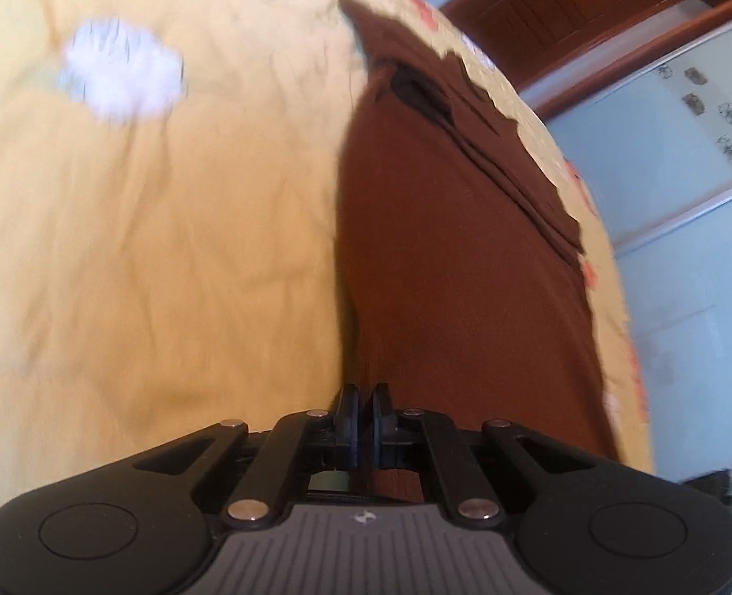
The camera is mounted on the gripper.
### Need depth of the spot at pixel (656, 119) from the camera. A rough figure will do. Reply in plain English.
Measured from the camera, the spot at pixel (656, 119) is 1.10 m away.

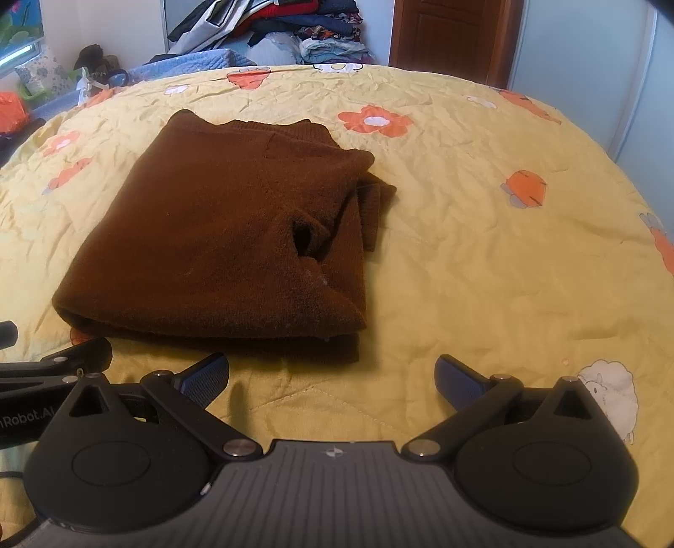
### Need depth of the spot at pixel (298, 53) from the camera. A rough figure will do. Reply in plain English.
Measured from the camera, the spot at pixel (298, 53) is 1.58 m away.

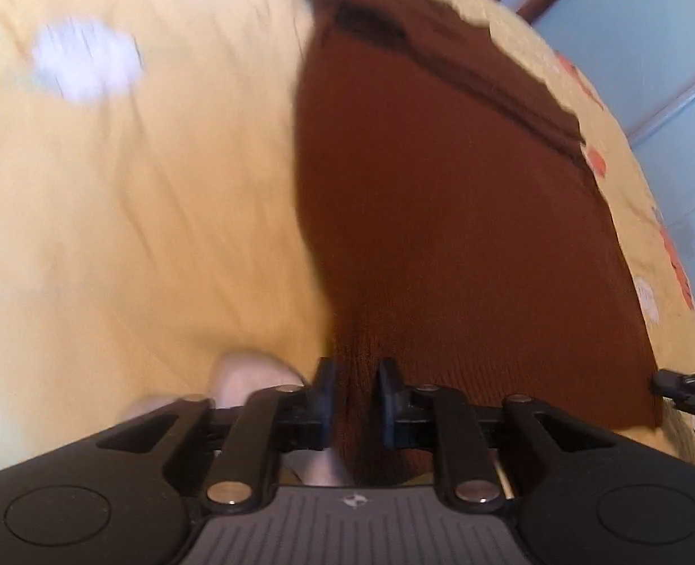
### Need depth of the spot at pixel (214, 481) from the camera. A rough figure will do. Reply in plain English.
Measured from the camera, the spot at pixel (214, 481) is 0.06 m away.

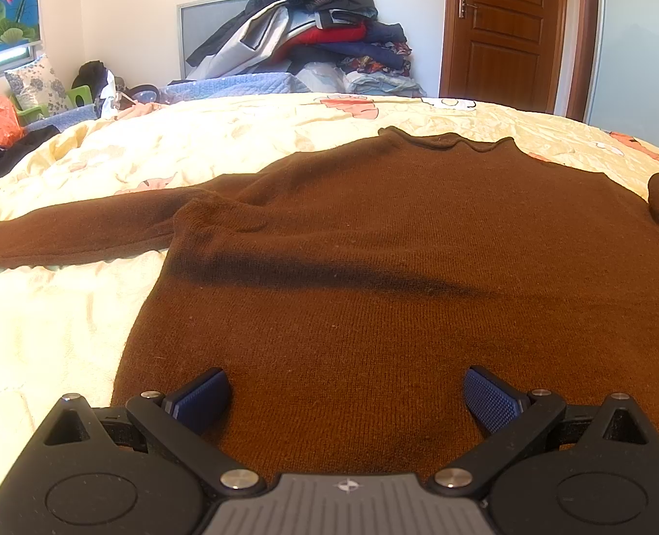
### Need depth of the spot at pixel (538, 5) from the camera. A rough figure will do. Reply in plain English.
Measured from the camera, the spot at pixel (538, 5) is 1.75 m away.

